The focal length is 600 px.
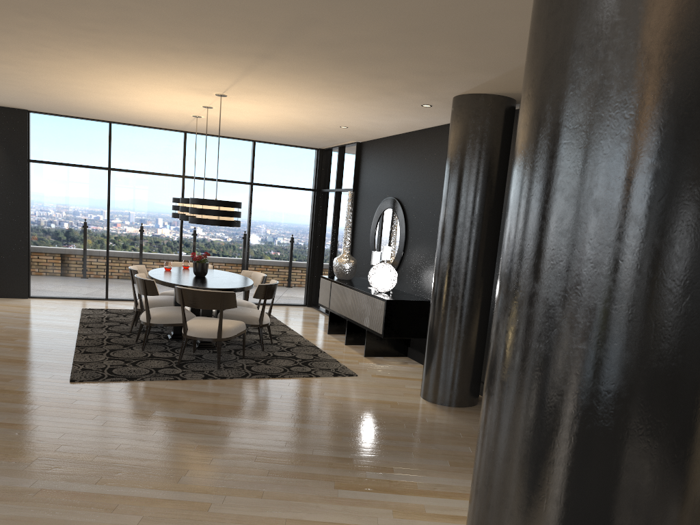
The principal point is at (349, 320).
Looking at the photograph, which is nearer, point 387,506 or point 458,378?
point 387,506

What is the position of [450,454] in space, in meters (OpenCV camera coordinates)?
(0.72, 0.97, 4.36)

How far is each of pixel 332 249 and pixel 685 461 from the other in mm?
8614

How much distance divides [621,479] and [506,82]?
3941mm

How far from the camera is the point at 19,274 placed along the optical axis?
353 inches

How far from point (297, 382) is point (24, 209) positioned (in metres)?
5.66

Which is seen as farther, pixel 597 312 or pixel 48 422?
pixel 48 422

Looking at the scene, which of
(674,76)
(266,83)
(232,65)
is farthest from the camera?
(266,83)

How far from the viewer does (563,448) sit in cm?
139

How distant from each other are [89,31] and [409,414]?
3791mm

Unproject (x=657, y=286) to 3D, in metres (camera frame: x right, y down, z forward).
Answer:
(0.67, -0.07, 1.31)

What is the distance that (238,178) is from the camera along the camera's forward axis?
9962mm

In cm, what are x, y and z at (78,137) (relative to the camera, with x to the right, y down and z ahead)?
(-406, -273, 902)

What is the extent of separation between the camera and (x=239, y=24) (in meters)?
3.75

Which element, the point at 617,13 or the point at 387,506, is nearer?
the point at 617,13

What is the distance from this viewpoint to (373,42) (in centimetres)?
389

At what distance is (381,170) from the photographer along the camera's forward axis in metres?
8.26

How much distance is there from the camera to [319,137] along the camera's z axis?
879 centimetres

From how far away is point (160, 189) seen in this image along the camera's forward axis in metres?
9.57

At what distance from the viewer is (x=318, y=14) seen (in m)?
3.44

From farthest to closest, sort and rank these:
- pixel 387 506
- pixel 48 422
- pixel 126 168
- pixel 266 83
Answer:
pixel 126 168
pixel 266 83
pixel 48 422
pixel 387 506

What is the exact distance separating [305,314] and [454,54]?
6269 millimetres

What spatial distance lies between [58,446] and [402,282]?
469 cm
